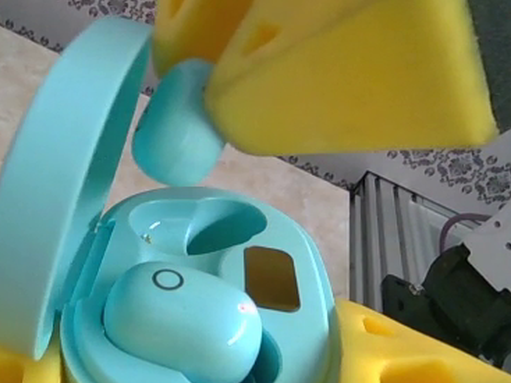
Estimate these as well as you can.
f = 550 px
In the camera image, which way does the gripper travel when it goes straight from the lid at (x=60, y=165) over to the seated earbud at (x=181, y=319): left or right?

Right.

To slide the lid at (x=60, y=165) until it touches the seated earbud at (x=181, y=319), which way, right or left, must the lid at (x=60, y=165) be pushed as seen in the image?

Right.

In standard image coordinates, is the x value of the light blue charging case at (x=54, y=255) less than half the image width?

Yes.

